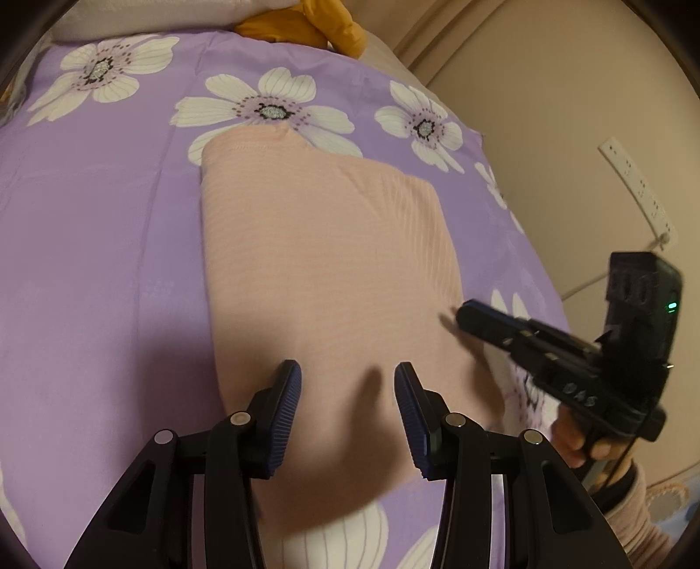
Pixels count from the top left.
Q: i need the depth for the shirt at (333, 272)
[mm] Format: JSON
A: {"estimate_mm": 151}
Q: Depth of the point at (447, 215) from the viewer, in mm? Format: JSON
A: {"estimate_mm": 327}
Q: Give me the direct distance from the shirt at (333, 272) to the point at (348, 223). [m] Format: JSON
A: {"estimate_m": 0.041}
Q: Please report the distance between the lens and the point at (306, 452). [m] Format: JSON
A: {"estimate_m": 0.110}
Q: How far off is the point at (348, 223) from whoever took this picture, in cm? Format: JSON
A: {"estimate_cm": 17.1}
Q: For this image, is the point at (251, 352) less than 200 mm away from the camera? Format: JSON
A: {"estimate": true}
